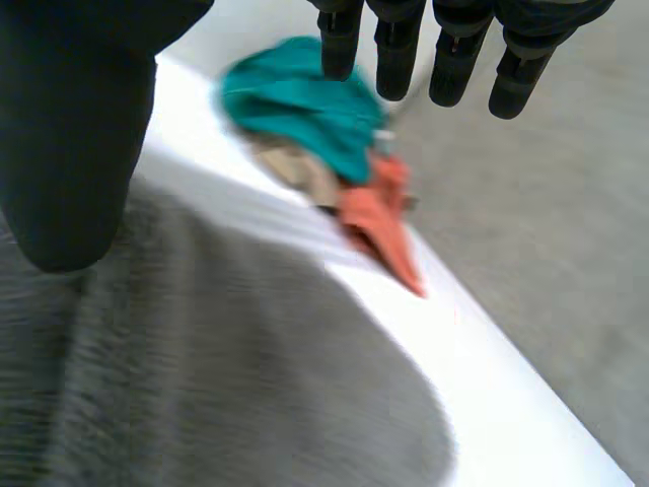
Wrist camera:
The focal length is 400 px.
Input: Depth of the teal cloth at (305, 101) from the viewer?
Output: 51.3 centimetres.
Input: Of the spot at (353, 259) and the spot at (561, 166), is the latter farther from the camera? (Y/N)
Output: Y.
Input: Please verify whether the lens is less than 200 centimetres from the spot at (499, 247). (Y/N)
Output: Y.
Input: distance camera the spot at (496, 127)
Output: 72.9 centimetres.
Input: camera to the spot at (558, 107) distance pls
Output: 66.1 centimetres.
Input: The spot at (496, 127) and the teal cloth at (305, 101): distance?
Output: 40.5 centimetres.
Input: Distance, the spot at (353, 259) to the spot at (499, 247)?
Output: 35.6 centimetres.
